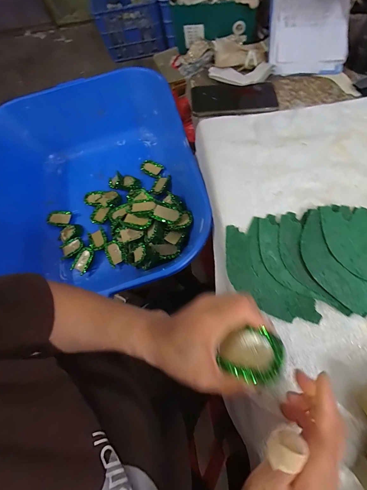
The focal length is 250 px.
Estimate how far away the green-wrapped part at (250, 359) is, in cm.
21.4
